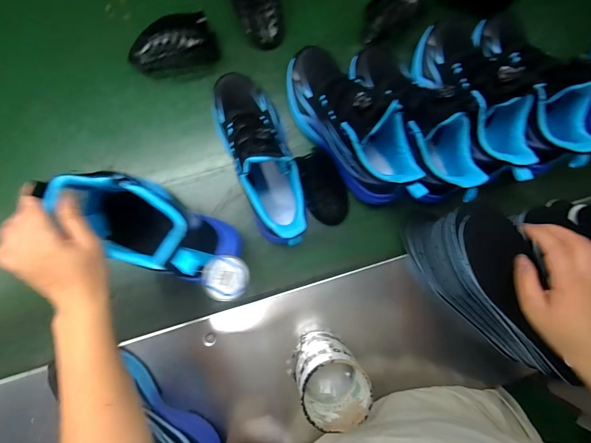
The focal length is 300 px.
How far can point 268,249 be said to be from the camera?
49.8 centimetres

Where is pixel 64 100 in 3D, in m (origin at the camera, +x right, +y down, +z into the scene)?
(-0.376, -0.197, 0.495)

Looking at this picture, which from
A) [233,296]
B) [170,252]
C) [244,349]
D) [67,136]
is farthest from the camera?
[244,349]

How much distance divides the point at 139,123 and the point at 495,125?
1.874 feet

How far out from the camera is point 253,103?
0.452 metres

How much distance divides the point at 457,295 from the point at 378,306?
0.732 feet

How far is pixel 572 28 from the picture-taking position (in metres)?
0.660

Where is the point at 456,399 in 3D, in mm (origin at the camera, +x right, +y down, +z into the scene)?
(212, 234, 400)

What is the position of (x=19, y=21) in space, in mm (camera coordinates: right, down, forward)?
(-453, -329, 499)

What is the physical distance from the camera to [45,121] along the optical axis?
489mm

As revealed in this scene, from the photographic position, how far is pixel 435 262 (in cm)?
43.7

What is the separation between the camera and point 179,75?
19.61 inches

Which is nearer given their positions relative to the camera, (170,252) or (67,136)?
(170,252)

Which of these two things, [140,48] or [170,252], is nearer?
[170,252]

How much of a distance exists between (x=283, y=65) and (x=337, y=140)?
18.4 centimetres

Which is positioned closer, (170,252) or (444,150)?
(170,252)

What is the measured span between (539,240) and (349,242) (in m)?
0.268

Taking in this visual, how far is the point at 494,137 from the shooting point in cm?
48.8

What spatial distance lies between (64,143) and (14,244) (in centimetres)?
28.5

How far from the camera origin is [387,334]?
0.612 m

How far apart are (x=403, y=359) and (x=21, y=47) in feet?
2.732

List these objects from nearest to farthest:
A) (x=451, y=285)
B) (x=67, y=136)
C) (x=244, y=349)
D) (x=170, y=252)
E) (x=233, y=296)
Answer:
(x=170, y=252) → (x=233, y=296) → (x=451, y=285) → (x=67, y=136) → (x=244, y=349)

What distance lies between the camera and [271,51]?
513 millimetres
